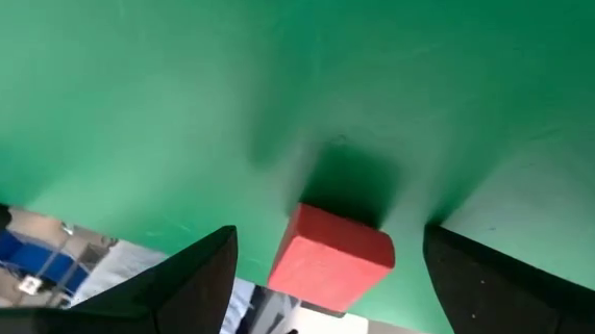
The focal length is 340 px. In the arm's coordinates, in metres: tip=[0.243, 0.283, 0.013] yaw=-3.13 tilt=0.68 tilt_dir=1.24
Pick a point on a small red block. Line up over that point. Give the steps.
Small red block: at (331, 256)
Where the gripper would land: (328, 236)
Error right in the picture ≈ 0.002 m
Error up in the picture ≈ 0.007 m, after correcting for the viewing angle (in raw pixels, the point is below the landing spot)
Picture right, in the arm's axes = (cos(yaw), sin(yaw)) = (cos(-3.13), sin(-3.13)) = (-1.000, -0.012)
Picture up, in the arm's axes = (-sin(yaw), cos(yaw)) = (0.012, -1.000)
Move = error right × picture right + error up × picture up = 0.002 × (-1.000, -0.012) + 0.007 × (0.012, -1.000) = (-0.002, -0.007) m
Target = tip + move = (0.243, 0.283) + (-0.002, -0.007) = (0.241, 0.276) m
Length of the move = √((-0.002)² + (-0.007)²) = 0.007 m
Lined up before moving (within 0.02 m)? 0.007 < 0.02, so yes
